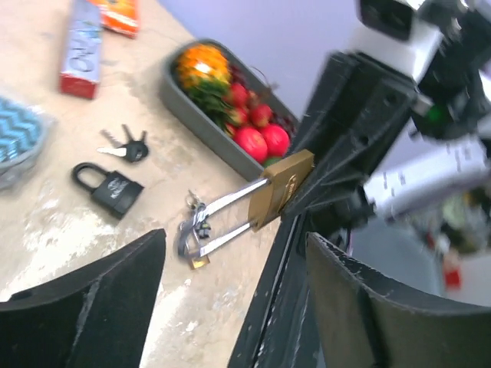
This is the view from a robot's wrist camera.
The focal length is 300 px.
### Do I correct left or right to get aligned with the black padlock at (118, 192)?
Left

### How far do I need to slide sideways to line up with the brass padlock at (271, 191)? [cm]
Right by 2.3 centimetres

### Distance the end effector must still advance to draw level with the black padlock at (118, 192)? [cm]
18.0 centimetres

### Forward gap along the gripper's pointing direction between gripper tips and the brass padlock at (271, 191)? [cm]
5.4 centimetres

